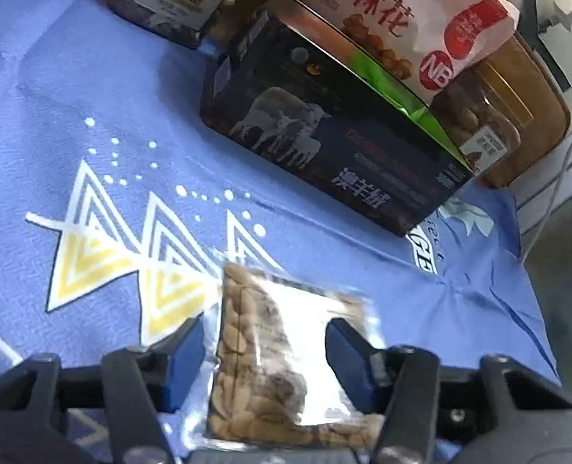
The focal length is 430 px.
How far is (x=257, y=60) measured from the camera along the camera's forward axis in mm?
245

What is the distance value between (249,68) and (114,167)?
0.111 m

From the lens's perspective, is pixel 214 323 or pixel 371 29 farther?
pixel 371 29

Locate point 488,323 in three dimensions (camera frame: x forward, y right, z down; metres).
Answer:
(0.379, 0.198, 0.089)

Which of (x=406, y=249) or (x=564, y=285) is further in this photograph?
(x=564, y=285)

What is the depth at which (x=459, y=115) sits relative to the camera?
453 mm

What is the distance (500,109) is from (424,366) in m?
0.439

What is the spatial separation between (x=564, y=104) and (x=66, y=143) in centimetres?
68.3

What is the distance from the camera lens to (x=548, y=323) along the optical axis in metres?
0.596

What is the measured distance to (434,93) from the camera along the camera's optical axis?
1.363 ft

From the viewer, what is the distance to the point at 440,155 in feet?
1.001

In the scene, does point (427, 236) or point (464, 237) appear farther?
point (464, 237)

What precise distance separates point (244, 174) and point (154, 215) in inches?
3.31

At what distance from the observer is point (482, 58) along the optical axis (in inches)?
16.54

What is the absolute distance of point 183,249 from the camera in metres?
0.187

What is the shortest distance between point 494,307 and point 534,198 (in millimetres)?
362

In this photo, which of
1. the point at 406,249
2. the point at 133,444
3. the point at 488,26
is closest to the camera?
the point at 133,444

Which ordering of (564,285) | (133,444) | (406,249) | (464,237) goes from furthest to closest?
(564,285)
(464,237)
(406,249)
(133,444)

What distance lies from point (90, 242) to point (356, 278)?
0.557ft

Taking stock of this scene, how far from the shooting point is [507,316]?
43.3 cm

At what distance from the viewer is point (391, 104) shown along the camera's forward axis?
0.273m

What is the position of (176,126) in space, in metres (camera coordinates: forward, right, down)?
(0.237, -0.063, -0.061)

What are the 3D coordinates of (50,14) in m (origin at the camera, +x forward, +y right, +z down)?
(0.221, -0.151, -0.141)
